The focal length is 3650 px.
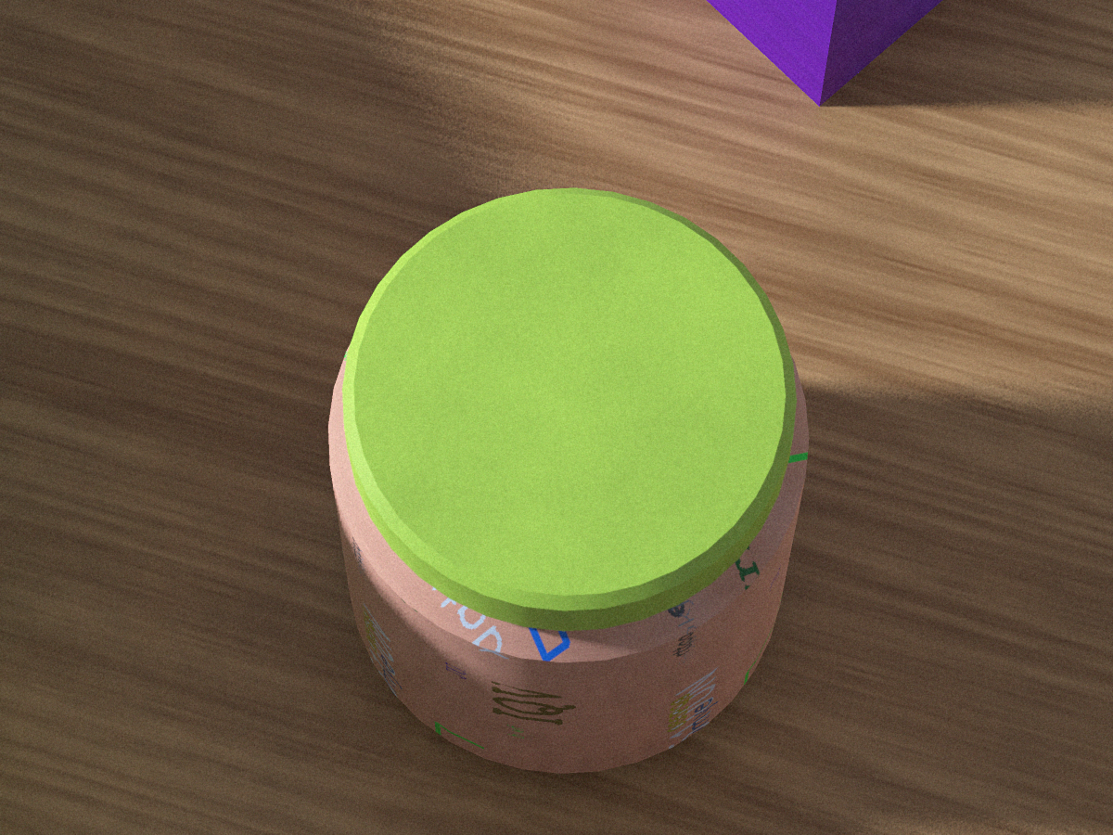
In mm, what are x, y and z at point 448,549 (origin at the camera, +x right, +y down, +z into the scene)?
(-18, 22, 606)

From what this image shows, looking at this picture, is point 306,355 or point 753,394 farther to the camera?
point 306,355

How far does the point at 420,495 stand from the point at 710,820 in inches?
4.46

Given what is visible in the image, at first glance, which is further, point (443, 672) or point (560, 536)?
point (443, 672)

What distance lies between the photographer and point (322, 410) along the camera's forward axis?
2.354 feet

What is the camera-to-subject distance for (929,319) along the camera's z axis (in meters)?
0.72

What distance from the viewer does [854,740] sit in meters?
0.69

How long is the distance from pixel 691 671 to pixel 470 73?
157 mm

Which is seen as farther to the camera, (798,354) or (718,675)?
(798,354)

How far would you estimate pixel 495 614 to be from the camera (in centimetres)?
61.3

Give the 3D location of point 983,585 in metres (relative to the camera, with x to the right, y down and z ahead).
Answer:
(0.083, 0.033, 0.705)

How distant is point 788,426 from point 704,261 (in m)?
0.03

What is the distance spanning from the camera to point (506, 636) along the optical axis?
619mm

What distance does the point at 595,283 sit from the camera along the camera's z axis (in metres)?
0.62

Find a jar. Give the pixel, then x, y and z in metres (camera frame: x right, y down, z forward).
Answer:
(568, 478), at (0.002, 0.010, 0.610)

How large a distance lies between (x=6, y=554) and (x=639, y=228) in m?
0.16

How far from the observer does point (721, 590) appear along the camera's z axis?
0.62m

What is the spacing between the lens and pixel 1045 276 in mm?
729
